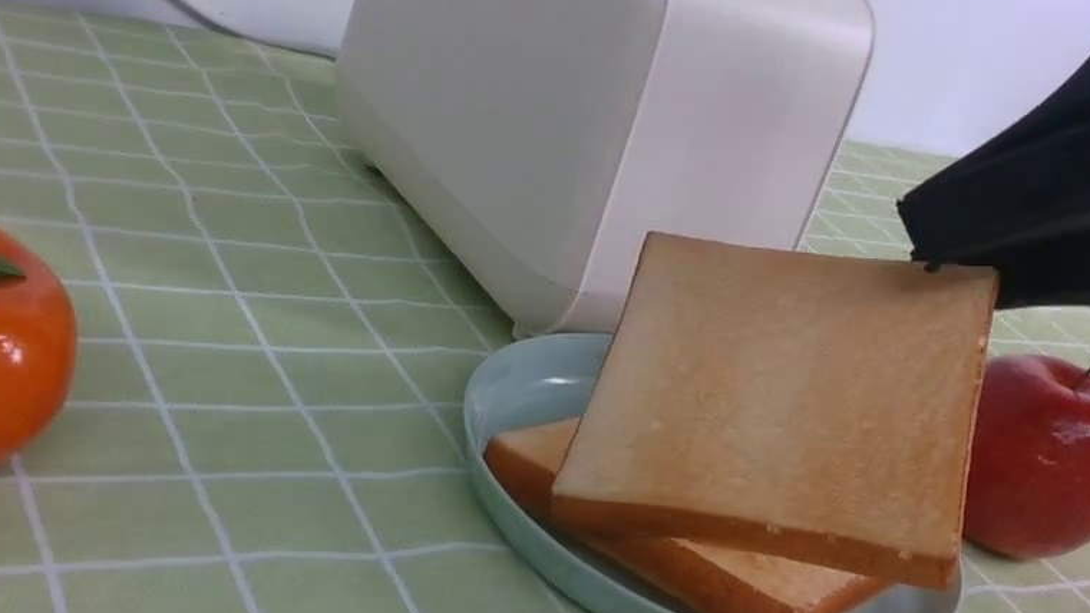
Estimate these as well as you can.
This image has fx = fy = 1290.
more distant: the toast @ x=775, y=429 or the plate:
the plate
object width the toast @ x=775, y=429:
11.6 centimeters
